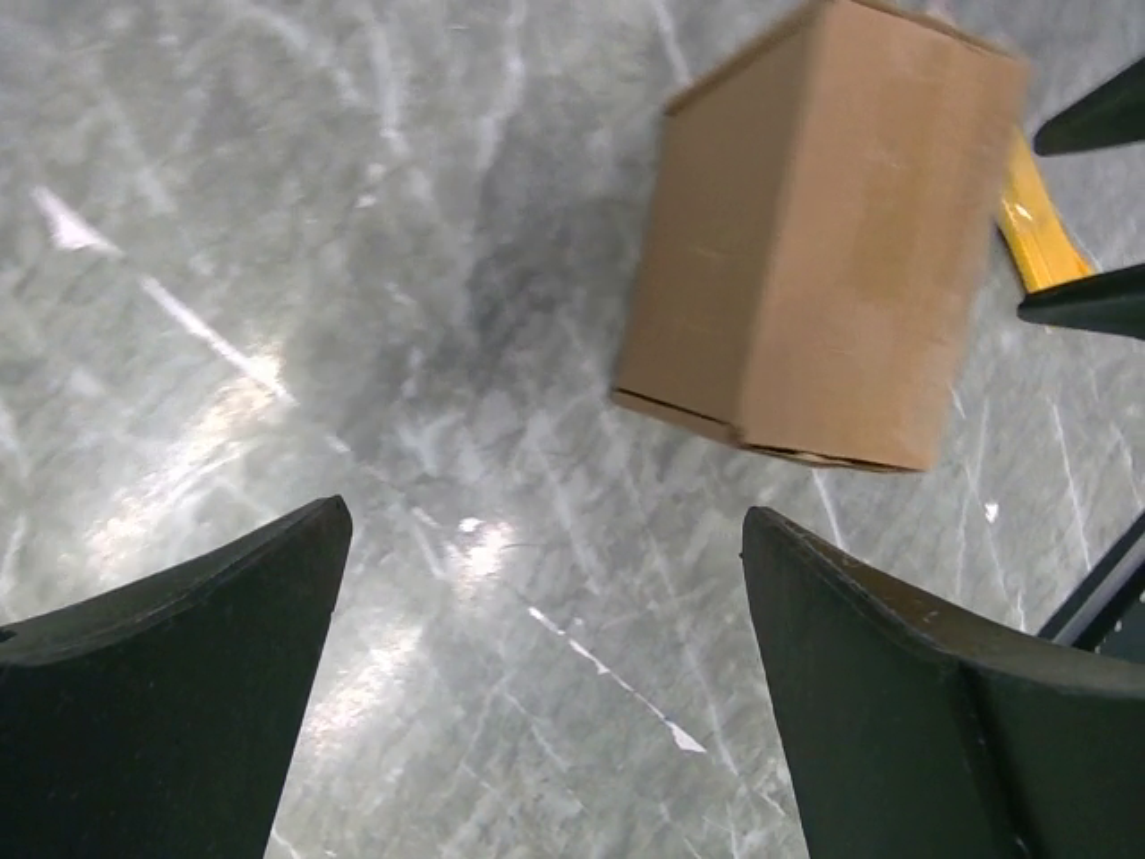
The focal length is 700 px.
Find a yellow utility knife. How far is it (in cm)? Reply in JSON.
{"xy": [1043, 251], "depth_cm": 29.4}
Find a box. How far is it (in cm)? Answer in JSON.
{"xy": [832, 161], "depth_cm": 16.7}
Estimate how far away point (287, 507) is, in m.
0.248
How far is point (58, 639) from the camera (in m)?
0.074
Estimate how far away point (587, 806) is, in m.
0.300
